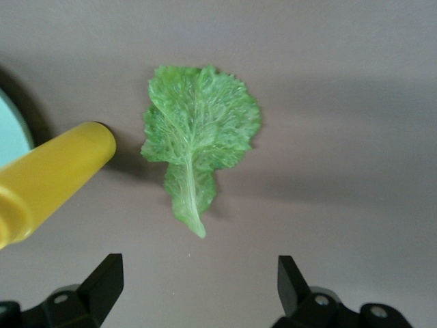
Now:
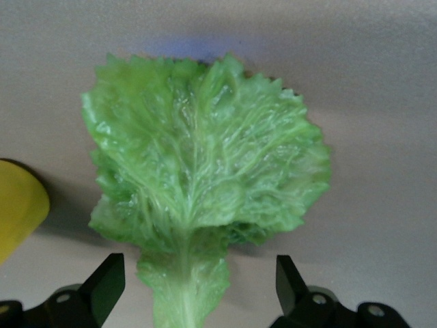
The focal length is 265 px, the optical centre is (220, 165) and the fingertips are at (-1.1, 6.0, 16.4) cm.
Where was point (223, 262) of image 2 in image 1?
[212, 178]
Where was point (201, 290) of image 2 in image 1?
[200, 192]
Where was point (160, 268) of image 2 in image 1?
[177, 177]
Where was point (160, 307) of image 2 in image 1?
[176, 201]
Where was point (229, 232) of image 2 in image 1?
[212, 150]
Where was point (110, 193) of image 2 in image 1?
[150, 138]
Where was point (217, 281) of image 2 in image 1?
[208, 189]
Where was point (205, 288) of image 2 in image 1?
[202, 191]
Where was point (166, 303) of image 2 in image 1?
[180, 199]
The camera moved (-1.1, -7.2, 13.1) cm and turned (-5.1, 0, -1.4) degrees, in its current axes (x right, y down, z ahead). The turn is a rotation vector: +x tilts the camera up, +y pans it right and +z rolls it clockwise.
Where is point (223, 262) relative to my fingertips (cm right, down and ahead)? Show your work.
Match in image 1: (212, 178)
Lens distortion: small
With the camera's turn undone = (212, 178) rotated by (5.1, 0, 1.4) degrees = (212, 154)
Parallax in y = 154 - 262 = -108 px
Pixels from centre = 154 - 165 = -11 px
Depth = (focal length × move down - pixels from centre × move ahead) / parallax = (265 × (-7.2) - (-11) × 13.1) / (-108) = (-1908 - (-144.1)) / (-108) = -1763.9 / (-108) = 16.3 cm
Right of the camera = (x - centre x) × depth / focal length = (223 - 220) × 16.3 / 265 = 0.2 cm
Down from the camera = (y - centre y) × depth / focal length = (262 - 165) × 16.3 / 265 = 6.0 cm
Offset = (right, down, depth) - fingertips = (0.2, 6.0, 16.3) - (-1.1, 6.0, 16.4) = (1.3, 0.0, -0.1) cm
If I closed now, would that point be between the fingertips? yes
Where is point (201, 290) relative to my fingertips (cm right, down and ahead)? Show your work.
Match in image 1: (200, 192)
Lens distortion: small
With the camera's turn undone = (200, 192) rotated by (5.1, 0, 1.4) degrees = (200, 168)
Parallax in y = 168 - 290 = -122 px
Pixels from centre = 168 - 165 = 3 px
Depth = (focal length × move down - pixels from centre × move ahead) / parallax = (265 × (-7.2) - 3 × 13.1) / (-122) = (-1908 - 39.3) / (-122) = -1947.3 / (-122) = 16.0 cm
Right of the camera = (x - centre x) × depth / focal length = (201 - 220) × 16.0 / 265 = -1.1 cm
Down from the camera = (y - centre y) × depth / focal length = (290 - 165) × 16.0 / 265 = 7.5 cm
Offset = (right, down, depth) - fingertips = (-1.1, 7.5, 16.0) - (-1.1, 6.0, 16.4) = (0.0, 1.5, -0.4) cm
If I closed now, would that point be between the fingertips? maybe
